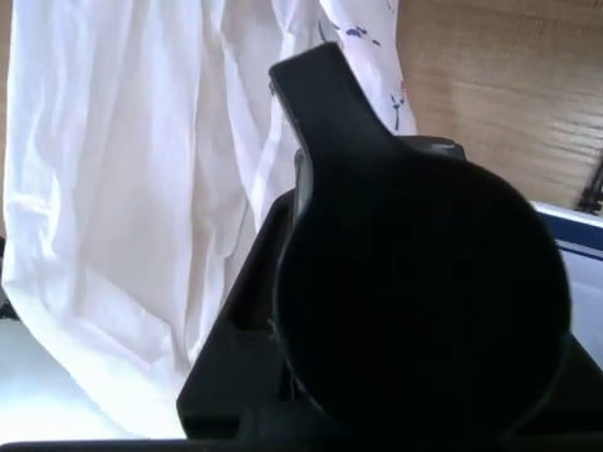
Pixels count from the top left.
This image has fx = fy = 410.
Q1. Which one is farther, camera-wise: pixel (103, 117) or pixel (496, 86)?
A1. pixel (103, 117)

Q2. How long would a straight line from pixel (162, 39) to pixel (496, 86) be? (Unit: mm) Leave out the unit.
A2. 208

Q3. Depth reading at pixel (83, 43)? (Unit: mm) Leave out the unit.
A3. 249

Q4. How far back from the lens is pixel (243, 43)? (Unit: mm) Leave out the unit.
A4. 287

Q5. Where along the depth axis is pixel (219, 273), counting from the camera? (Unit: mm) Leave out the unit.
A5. 294

